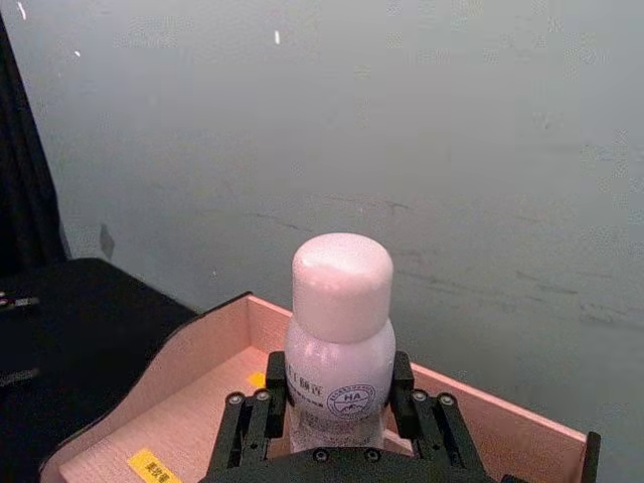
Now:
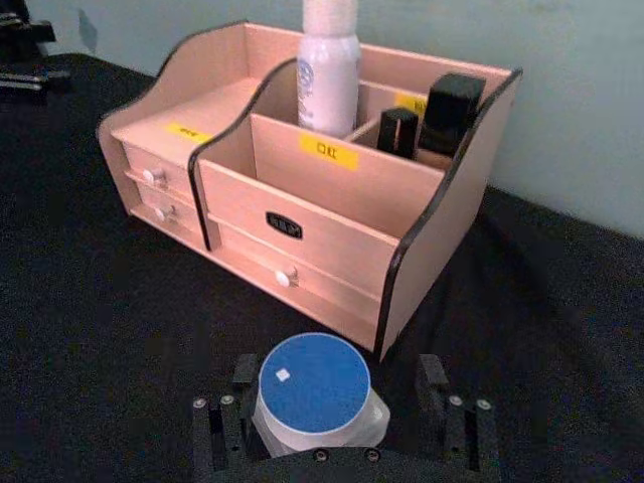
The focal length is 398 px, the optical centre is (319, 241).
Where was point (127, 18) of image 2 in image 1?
[142, 238]
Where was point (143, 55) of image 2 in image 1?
[153, 271]
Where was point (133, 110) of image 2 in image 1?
[96, 429]
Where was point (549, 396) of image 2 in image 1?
out of view
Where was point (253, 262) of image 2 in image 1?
out of view
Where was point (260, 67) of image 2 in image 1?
[263, 339]
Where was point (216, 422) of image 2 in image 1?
on the gripper
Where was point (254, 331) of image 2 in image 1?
out of view
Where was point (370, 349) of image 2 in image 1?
out of view
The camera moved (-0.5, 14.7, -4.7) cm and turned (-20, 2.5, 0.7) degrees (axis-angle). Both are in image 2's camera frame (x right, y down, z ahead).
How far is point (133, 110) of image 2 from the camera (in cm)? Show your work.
Same point in image 1: (96, 429)
Lens distortion: small
With the camera's turn undone = (96, 429) rotated by (20, -2.5, -0.7) degrees = (96, 283)
Shift in y = 283 - 110 = 173 px
Pixels from centre = 283 - 241 = 42 px
Depth = (focal length * move down - pixels from centre * move ahead) / shift = (398 * 14.7 - 42 * (-4.7)) / 173 = (5850.6 - (-197.4)) / 173 = 6048 / 173 = 35.0 cm
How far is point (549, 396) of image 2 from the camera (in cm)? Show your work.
Same point in image 1: out of view, so can't triangulate
Estimated depth ≈ 24.0 cm
